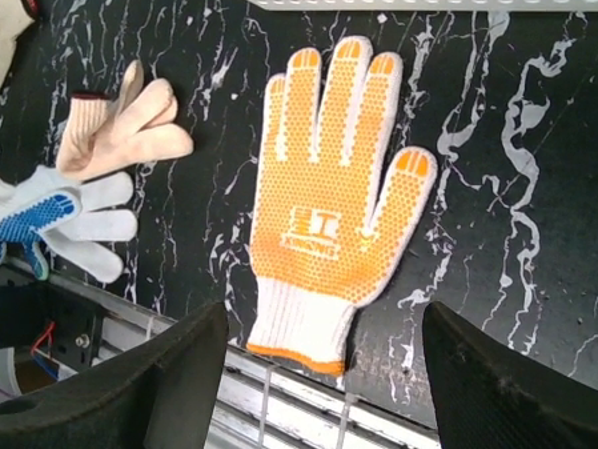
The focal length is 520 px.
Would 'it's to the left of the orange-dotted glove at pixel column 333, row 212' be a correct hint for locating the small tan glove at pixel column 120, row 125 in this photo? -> yes
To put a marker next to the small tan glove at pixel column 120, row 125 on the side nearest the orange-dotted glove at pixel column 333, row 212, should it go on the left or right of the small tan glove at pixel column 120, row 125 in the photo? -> right
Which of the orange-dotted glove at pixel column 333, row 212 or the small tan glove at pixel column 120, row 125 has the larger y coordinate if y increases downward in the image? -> the orange-dotted glove
